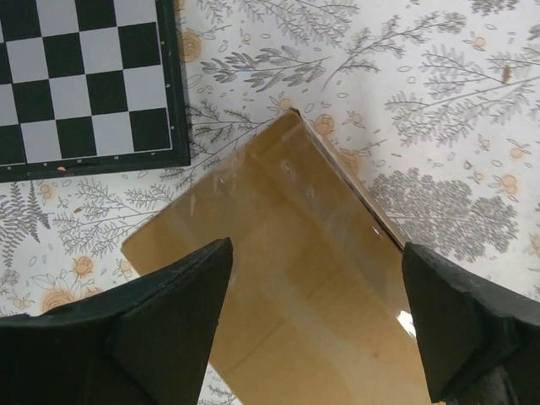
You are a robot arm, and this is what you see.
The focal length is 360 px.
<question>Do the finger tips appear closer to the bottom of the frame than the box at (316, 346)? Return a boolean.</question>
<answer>false</answer>
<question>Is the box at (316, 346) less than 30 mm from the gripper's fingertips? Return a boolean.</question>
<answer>false</answer>
